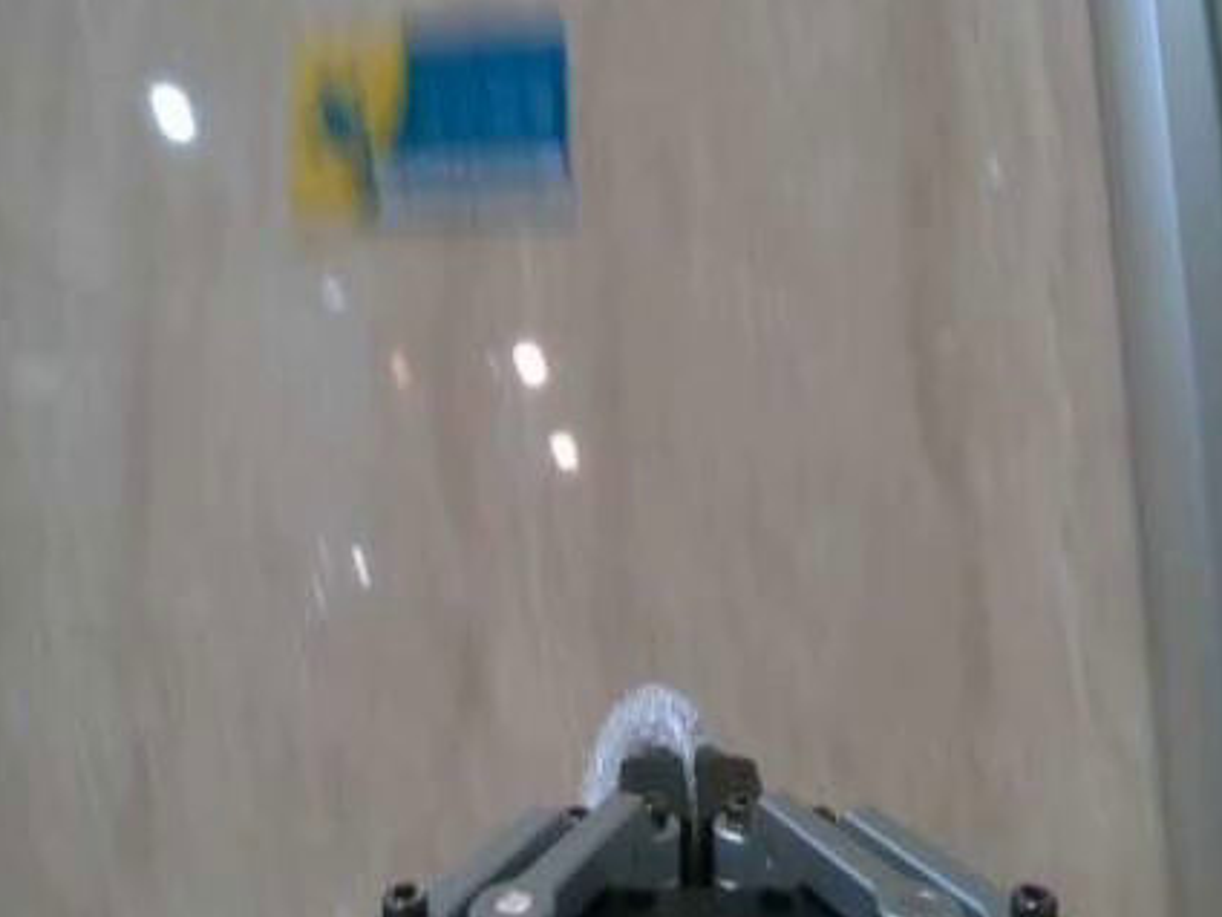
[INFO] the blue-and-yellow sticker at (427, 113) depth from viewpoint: 0.387 m
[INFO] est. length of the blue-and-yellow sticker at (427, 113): 0.114 m
